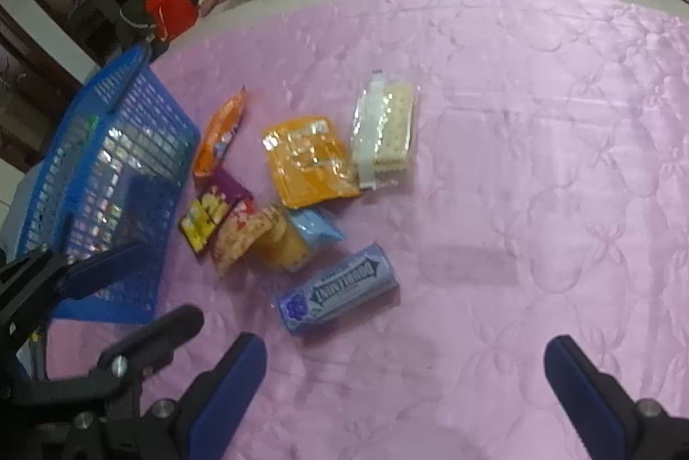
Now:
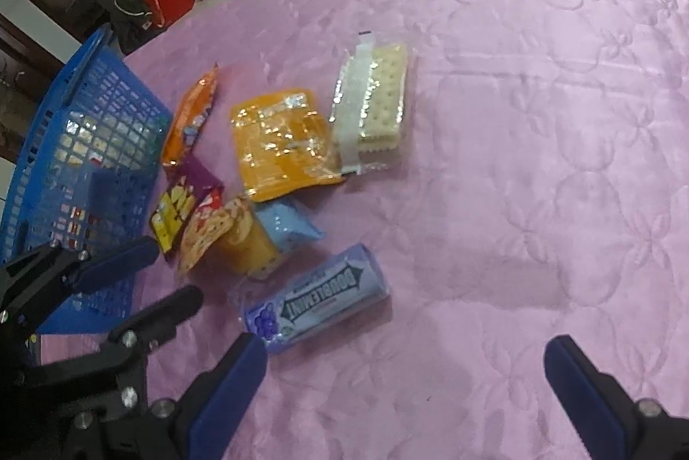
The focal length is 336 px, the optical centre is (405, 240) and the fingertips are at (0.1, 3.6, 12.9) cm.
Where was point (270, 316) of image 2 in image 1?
[301, 300]
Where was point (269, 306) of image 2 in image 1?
[300, 293]
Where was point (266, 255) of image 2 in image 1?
[298, 251]
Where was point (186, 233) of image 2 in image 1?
[224, 233]
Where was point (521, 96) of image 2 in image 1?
[504, 129]
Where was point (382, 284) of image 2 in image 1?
[393, 275]
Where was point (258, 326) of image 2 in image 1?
[290, 309]
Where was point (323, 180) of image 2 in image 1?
[345, 194]
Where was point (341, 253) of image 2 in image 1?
[360, 251]
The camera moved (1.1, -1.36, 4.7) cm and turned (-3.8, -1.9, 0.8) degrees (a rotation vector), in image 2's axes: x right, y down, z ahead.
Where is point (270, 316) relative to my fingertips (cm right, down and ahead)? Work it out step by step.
Match in image 1: (301, 300)
Lens distortion: too large to triangulate
Estimated depth ~ 16.3 cm
Right of the camera ~ -7.1 cm
Down from the camera ~ 4.0 cm
Offset = (right, down, depth) - fingertips = (-7.1, 4.0, 16.3) - (0.1, 3.6, 12.9) = (-7.2, 0.4, 3.4) cm
Is that point where the fingertips would close? no
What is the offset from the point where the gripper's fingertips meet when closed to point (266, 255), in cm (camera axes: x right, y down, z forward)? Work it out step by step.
Match in image 1: (298, 251)
Lens distortion: too large to triangulate
Estimated depth ~ 16.8 cm
Right of the camera ~ -7.4 cm
Down from the camera ~ 0.8 cm
Offset = (right, down, depth) - fingertips = (-7.4, 0.8, 16.8) - (0.1, 3.6, 12.9) = (-7.5, -2.8, 3.9) cm
Is that point where the fingertips would close? no
